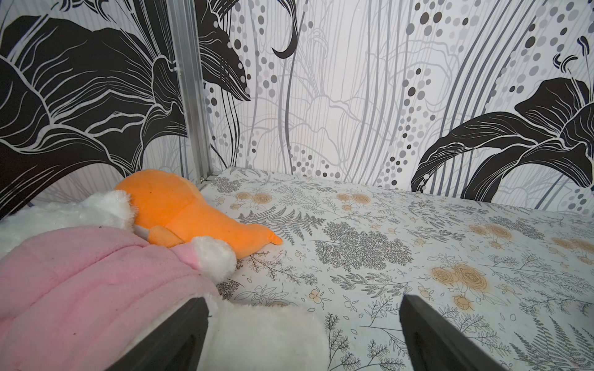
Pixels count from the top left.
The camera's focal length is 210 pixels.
the orange plush depth estimate: 25.2 cm
the plush toy at pixel 91,287 depth estimate: 13.1 cm
the plush toy at pixel 91,287 left or right of hand: Left
the orange plush side-to-side offset: 15.0 cm to the left
